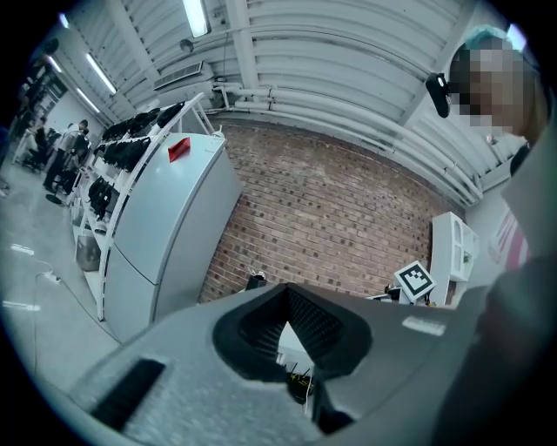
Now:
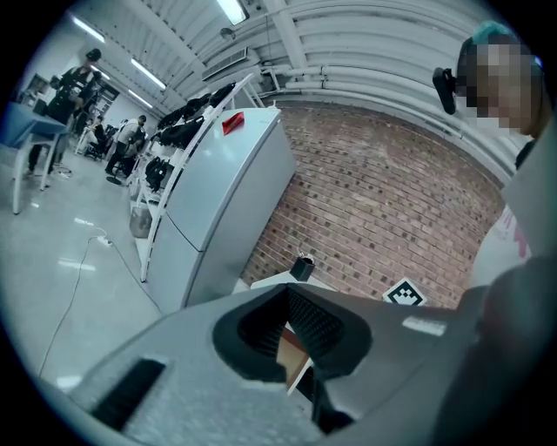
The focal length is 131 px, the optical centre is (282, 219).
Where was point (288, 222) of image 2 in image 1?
[238, 242]
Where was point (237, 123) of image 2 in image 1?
[182, 150]
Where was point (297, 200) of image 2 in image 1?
[245, 220]
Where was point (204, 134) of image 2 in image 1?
[150, 157]
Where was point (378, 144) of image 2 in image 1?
[316, 164]
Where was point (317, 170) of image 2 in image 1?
[262, 190]
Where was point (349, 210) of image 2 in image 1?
[293, 225]
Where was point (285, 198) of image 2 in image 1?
[234, 218]
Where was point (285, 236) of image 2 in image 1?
[236, 256]
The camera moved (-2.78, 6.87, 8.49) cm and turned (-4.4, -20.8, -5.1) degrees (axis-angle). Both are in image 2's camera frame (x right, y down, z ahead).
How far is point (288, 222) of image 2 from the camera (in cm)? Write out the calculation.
Match in image 1: (238, 242)
Lens distortion: small
With the camera's turn undone = (238, 242) rotated by (4.4, 20.8, 5.1) degrees = (286, 229)
Parallax in y = 229 - 222 = 7 px, too small to triangulate
Depth by eye ~ 108.7 cm
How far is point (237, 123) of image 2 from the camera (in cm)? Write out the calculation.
Match in image 1: (182, 150)
Lens distortion: too large to triangulate
Depth by eye ~ 64.6 cm
